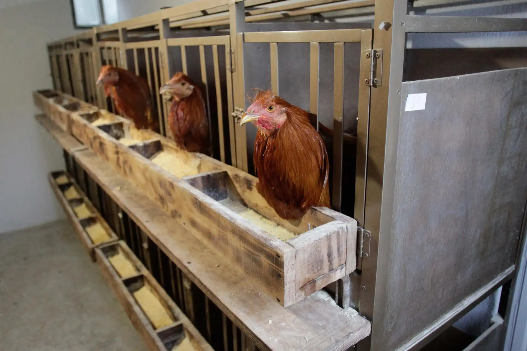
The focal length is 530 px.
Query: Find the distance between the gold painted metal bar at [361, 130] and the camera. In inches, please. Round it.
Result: Approx. 39 in.
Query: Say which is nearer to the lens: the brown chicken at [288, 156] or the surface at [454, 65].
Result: The brown chicken at [288, 156].
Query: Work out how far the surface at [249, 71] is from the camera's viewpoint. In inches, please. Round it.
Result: Approx. 51 in.
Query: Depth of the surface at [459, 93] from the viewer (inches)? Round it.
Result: Approx. 41 in.
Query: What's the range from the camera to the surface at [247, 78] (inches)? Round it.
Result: Approx. 51 in.
